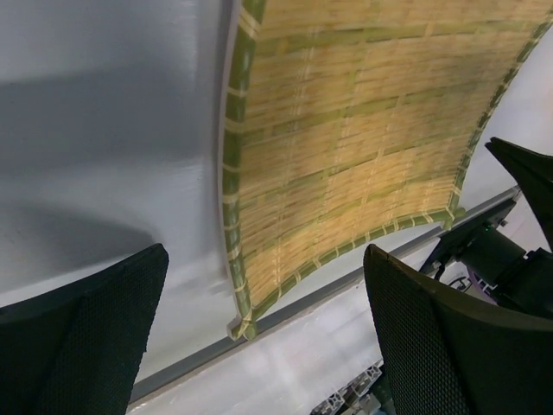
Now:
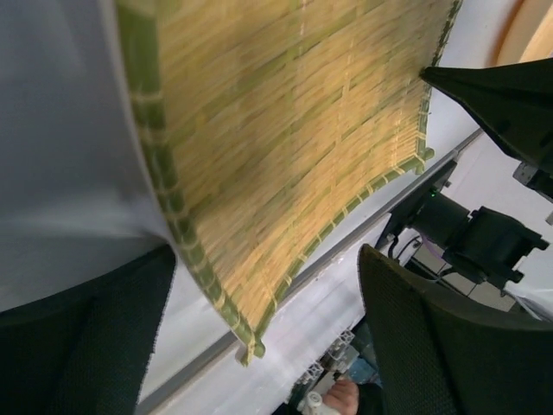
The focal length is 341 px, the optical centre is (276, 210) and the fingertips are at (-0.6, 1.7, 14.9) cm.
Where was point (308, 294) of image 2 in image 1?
[324, 315]
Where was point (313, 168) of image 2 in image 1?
[351, 168]
